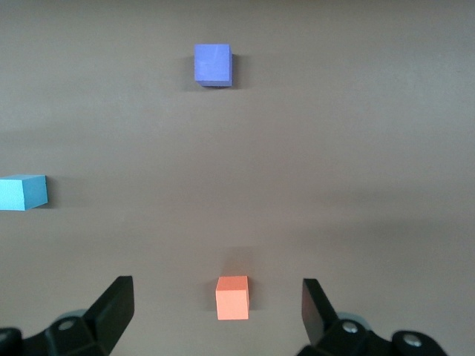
Scanning the image left to right, which of the blue block located at column 22, row 192 or the orange block located at column 231, row 288 would the arm reach last? Answer in JSON.
=> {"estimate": "the orange block"}
If the blue block located at column 22, row 192 were slid sideways to the nearer side edge of the photo, which edge would it reach, left or right? Answer in JSON.
=> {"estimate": "left"}
